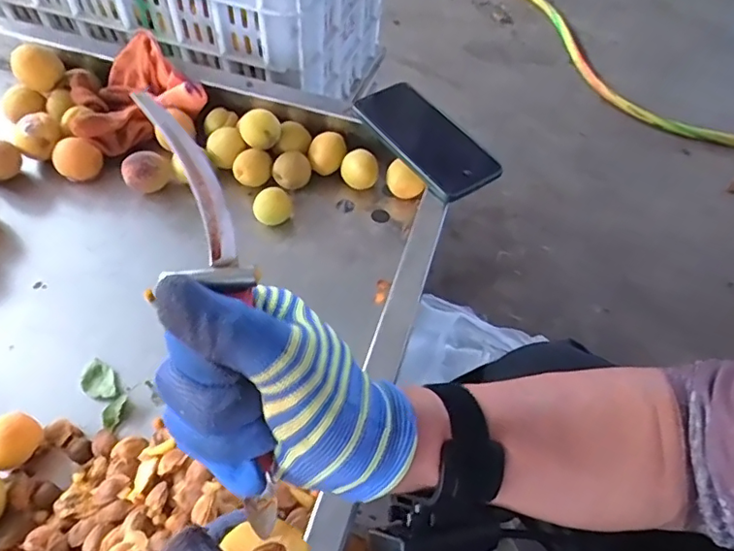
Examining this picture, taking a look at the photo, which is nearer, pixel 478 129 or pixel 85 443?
pixel 85 443

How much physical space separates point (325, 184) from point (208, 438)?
413 mm

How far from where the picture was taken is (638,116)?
3.690 feet

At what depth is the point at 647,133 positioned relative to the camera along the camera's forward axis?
1098mm

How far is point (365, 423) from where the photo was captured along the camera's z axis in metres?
0.237

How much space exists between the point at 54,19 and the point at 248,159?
41.6 centimetres

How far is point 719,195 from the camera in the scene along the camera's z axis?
103.8 centimetres

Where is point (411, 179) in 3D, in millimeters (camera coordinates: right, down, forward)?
(45, -97, 555)

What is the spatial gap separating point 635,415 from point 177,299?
249mm

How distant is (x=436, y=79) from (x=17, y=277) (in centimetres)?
97.8

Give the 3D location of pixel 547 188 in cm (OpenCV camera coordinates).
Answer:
(35.2, -16.9, 106.1)

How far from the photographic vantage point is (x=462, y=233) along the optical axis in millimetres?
1055

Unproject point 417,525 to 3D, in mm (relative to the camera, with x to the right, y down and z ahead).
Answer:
(26, 129, 279)

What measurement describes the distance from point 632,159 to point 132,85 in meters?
0.934

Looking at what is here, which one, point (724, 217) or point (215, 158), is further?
point (724, 217)

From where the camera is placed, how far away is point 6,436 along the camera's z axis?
0.396 metres

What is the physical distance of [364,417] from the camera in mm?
236

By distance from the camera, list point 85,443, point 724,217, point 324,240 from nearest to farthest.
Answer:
1. point 85,443
2. point 324,240
3. point 724,217

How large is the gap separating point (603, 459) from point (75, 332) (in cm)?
53.1

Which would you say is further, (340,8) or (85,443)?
(340,8)

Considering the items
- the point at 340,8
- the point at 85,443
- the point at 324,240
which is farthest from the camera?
the point at 340,8

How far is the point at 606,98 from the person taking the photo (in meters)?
1.197

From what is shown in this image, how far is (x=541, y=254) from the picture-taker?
3.302 ft
